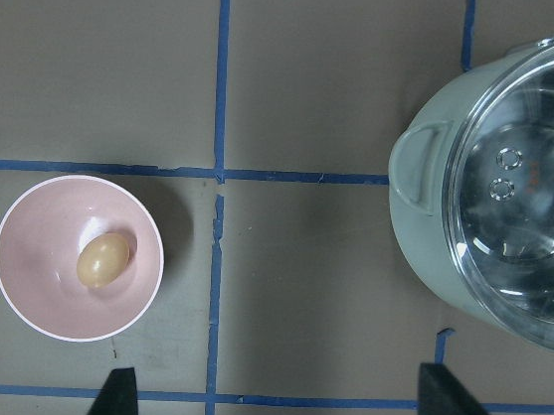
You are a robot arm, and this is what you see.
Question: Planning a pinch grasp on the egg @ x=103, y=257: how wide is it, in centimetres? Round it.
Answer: Probably around 6 cm.

